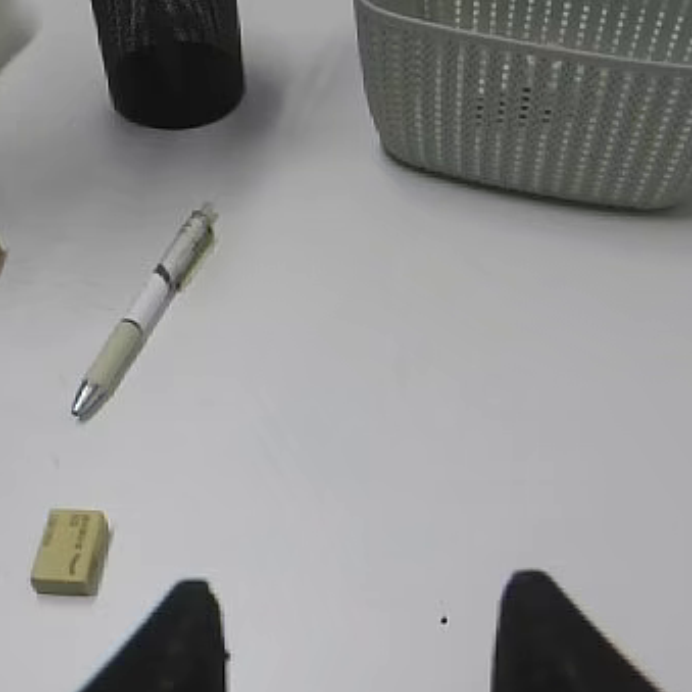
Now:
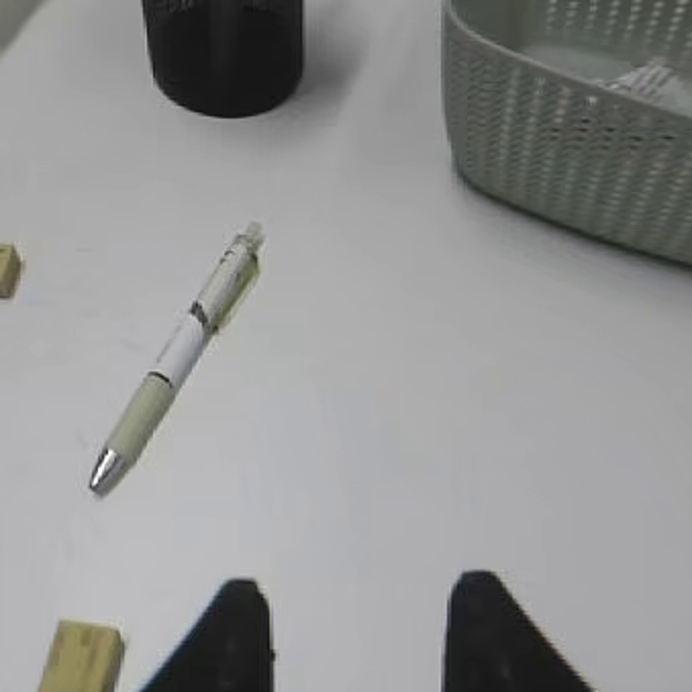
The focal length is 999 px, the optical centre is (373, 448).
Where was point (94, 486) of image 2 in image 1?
[76, 412]
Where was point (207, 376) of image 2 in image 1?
[172, 328]
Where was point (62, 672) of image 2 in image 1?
[55, 548]
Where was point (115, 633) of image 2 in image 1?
[101, 518]
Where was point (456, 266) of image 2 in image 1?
[389, 224]
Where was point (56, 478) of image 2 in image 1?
[42, 410]
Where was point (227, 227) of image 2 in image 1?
[183, 209]
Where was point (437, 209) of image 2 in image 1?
[369, 183]
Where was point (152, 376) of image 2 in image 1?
[124, 322]
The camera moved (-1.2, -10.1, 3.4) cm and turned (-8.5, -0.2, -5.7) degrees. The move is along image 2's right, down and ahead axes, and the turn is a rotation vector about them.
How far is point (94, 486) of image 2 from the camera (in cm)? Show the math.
Same point in image 1: (76, 412)
Lens distortion: small
With the camera's turn undone = (76, 412) rotated by (8.5, 0.2, 5.7) degrees = (87, 232)
Parallax in y = 232 - 486 = -254 px
Pixels from centre = 232 - 448 = -216 px
Depth = (focal length · move down - pixels from centre · move ahead) / parallax = (999 · (-10.1) - (-216) · 3.4) / (-254) = (-10089.9 - (-734.4)) / (-254) = -9355.5 / (-254) = 36.8 cm
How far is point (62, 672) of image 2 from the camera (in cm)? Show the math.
Same point in image 1: (55, 548)
Lens distortion: small
With the camera's turn undone = (55, 548) rotated by (8.5, 0.2, 5.7) degrees = (58, 368)
Parallax in y = 368 - 672 = -304 px
Pixels from centre = 368 - 448 = -80 px
Depth = (focal length · move down - pixels from centre · move ahead) / parallax = (999 · (-10.1) - (-80) · 3.4) / (-304) = (-10089.9 - (-272)) / (-304) = -9817.9 / (-304) = 32.3 cm
